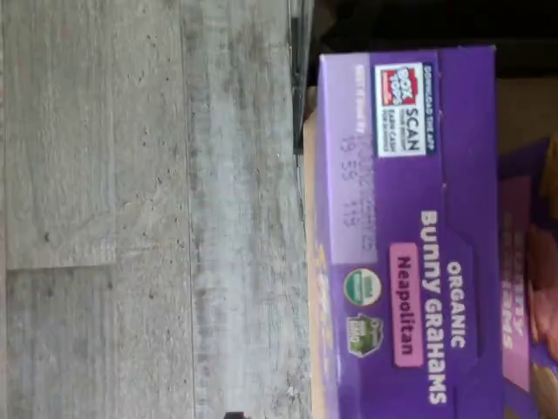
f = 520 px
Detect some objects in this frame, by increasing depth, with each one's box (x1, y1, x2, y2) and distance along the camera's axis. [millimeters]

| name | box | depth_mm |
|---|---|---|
| purple bunny grahams box | [304, 47, 504, 419] | 139 |
| purple bunny grahams box | [499, 135, 558, 419] | 250 |

